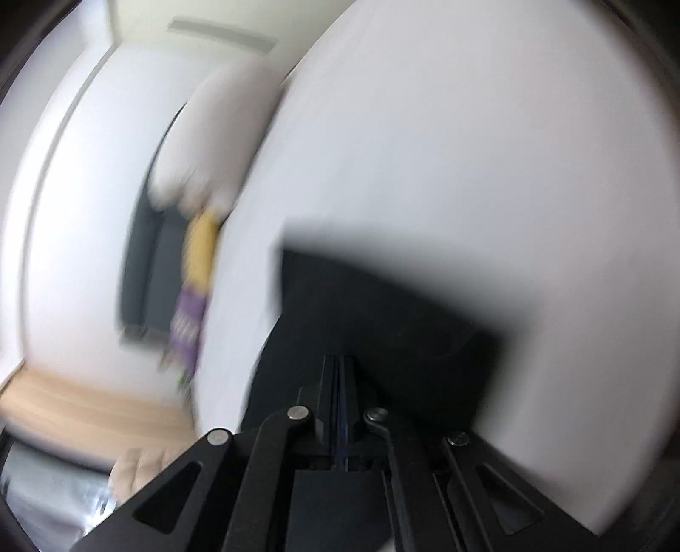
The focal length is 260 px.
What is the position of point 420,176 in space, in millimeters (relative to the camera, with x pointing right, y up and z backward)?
(44, 66, -129)

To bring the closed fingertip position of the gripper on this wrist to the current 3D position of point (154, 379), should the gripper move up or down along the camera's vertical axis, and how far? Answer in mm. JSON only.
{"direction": "down", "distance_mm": 702}

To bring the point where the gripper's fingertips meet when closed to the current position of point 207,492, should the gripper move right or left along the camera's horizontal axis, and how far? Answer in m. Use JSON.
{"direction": "left", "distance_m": 0.034}

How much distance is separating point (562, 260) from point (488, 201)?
0.138 feet

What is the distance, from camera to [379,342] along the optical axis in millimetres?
133

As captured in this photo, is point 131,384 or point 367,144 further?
point 131,384

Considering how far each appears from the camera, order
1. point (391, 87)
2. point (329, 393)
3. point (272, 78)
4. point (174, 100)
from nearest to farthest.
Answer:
point (329, 393), point (391, 87), point (272, 78), point (174, 100)

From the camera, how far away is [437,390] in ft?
0.330

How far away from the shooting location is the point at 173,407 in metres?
1.800

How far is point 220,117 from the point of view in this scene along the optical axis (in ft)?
2.206

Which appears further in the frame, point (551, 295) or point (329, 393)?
point (329, 393)

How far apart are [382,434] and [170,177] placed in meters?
0.981

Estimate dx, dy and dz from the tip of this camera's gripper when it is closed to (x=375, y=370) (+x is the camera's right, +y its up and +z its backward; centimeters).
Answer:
(1.6, -0.2, 0.0)

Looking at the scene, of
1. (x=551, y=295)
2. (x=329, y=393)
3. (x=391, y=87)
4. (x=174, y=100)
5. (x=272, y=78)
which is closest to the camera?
(x=551, y=295)

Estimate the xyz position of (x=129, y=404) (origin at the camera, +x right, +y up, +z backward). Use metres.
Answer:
(-1.778, -0.923, -1.503)

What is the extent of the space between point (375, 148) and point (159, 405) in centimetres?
249.3

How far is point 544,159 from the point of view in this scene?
0.070 metres

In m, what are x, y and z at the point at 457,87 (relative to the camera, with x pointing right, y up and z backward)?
(0.071, 0.126, -0.110)

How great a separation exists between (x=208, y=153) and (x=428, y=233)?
2.851ft

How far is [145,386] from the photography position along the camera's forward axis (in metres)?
1.710

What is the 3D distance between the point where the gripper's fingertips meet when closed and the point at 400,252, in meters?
0.067

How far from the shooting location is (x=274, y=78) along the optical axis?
744 millimetres

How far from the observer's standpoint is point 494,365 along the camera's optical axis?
0.271 ft

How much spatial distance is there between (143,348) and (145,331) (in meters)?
0.147

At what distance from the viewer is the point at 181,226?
5.350ft

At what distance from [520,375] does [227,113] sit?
0.999 m

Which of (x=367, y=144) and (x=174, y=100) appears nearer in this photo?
(x=367, y=144)
